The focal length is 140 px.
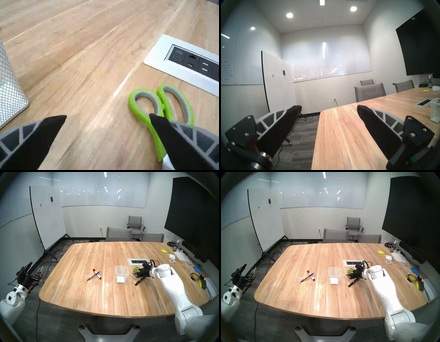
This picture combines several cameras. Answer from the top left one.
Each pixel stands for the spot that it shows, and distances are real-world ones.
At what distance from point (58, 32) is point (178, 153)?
30.5 centimetres

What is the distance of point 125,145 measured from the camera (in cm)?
14.5

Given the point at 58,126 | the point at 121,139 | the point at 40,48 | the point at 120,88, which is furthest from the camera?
the point at 40,48

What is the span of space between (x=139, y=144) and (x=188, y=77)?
0.14 meters

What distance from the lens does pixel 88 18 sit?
1.102 ft

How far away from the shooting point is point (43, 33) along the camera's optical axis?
0.29 meters

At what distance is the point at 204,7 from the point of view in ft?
1.53

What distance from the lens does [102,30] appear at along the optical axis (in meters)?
0.30

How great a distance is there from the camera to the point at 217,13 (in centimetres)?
43.7

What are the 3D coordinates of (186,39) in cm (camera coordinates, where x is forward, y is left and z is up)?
(28.7, -17.2, 10.0)

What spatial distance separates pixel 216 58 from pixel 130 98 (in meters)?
0.22

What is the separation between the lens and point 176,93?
0.18 m

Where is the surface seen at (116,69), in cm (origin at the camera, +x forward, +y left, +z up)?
(21.8, -1.2, 2.5)

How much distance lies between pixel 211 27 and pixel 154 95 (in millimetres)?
335

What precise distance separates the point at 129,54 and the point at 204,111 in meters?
0.15

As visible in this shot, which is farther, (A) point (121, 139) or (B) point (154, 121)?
(A) point (121, 139)

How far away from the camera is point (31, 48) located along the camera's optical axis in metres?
0.25

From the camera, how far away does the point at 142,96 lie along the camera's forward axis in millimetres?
185

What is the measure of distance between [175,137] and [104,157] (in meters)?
0.09

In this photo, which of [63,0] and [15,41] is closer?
[15,41]

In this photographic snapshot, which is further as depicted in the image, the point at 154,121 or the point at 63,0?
the point at 63,0

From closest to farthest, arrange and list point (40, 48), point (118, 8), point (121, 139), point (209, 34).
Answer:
point (121, 139) → point (40, 48) → point (209, 34) → point (118, 8)

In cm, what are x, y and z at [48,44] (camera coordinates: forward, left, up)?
(26.0, 12.2, 8.1)
